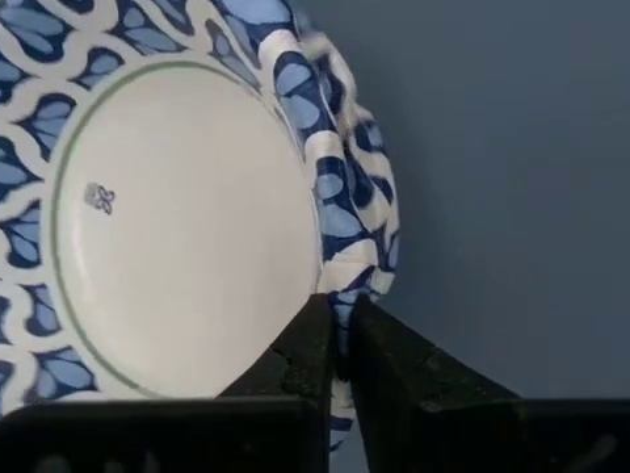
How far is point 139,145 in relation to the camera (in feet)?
0.575

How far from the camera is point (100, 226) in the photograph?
18.3cm

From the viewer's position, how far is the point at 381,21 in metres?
0.189

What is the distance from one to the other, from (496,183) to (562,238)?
31 mm

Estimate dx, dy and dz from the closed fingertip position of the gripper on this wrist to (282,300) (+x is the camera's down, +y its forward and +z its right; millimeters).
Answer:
(3, 47, -18)

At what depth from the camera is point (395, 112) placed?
18.1 centimetres

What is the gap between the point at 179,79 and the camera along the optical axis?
0.165 m

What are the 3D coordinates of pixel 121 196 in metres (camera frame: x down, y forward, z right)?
(-0.017, 0.180, -0.084)

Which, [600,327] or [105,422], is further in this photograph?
[600,327]

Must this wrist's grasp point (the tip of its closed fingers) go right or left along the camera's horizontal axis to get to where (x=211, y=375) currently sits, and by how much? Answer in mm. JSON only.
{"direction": "left", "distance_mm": 47}

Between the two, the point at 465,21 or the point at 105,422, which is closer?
the point at 105,422

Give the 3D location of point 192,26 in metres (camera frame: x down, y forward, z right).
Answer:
(-0.075, 0.151, -0.044)

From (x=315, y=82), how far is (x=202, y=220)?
0.088 m

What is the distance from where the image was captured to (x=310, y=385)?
62mm

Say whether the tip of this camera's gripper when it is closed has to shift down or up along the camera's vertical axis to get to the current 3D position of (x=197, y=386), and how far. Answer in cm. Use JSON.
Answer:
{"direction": "down", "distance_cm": 3.9}

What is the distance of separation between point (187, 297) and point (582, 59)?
18.0cm

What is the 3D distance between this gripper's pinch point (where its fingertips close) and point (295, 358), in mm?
40

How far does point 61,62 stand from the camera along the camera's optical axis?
0.538 ft

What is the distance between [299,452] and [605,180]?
16.6 cm

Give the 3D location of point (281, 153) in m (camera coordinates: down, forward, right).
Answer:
(-0.030, 0.154, -0.012)

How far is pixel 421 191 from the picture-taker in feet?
0.577

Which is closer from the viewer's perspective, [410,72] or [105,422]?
[105,422]

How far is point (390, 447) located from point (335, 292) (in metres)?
0.038

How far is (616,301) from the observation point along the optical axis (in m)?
0.151

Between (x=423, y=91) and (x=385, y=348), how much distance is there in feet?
0.448
